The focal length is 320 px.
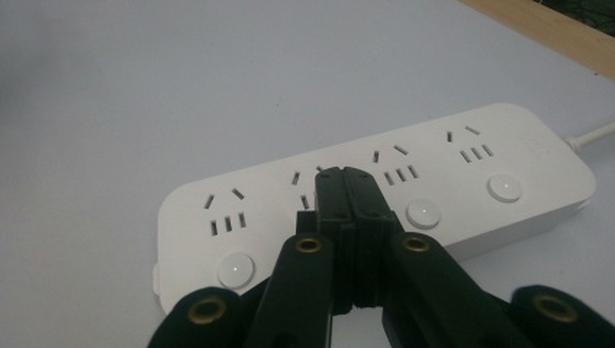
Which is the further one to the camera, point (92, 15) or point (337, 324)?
point (92, 15)

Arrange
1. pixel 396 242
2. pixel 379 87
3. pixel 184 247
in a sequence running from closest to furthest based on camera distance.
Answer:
pixel 396 242
pixel 184 247
pixel 379 87

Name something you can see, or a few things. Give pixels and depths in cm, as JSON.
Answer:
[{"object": "white power strip", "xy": [422, 213], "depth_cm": 13.8}]

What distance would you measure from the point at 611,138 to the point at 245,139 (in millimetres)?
235

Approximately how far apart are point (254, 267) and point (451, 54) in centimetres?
23.2

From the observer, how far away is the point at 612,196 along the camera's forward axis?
0.176 metres

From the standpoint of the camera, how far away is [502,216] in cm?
13.7

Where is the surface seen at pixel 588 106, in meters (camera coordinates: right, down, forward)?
(0.192, -0.046, 0.214)

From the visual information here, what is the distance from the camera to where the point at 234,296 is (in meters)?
0.060

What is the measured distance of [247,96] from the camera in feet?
0.779

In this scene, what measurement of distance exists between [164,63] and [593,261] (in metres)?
0.316

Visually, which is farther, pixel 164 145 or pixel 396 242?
pixel 164 145

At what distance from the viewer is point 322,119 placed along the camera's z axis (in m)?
0.220

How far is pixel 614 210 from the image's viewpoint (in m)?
0.171

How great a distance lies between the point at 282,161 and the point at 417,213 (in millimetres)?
68

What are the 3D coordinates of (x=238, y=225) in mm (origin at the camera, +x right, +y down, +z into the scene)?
(-30, 23, 140)

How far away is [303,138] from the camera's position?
0.210 meters

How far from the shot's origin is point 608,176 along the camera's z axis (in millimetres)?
184
